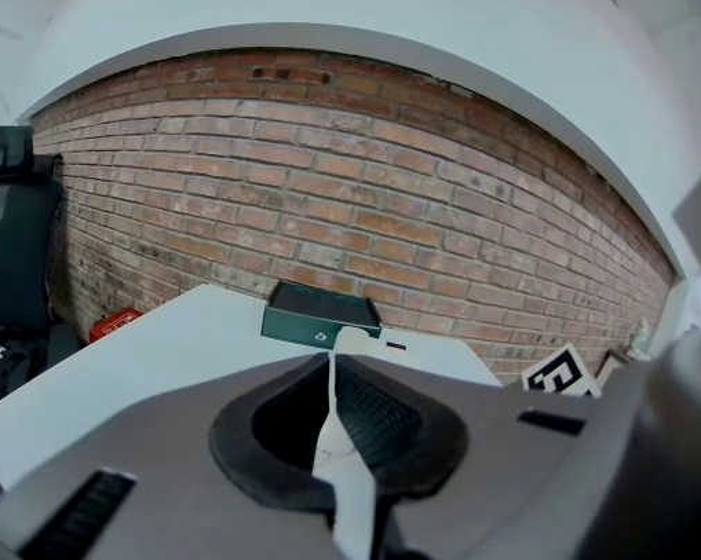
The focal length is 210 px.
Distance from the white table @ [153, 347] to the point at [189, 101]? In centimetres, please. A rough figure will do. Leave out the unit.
68
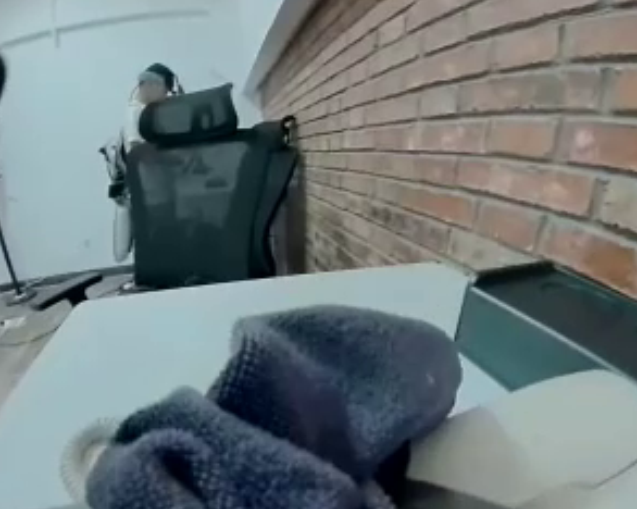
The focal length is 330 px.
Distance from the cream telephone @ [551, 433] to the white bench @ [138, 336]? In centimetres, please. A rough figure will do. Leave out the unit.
38
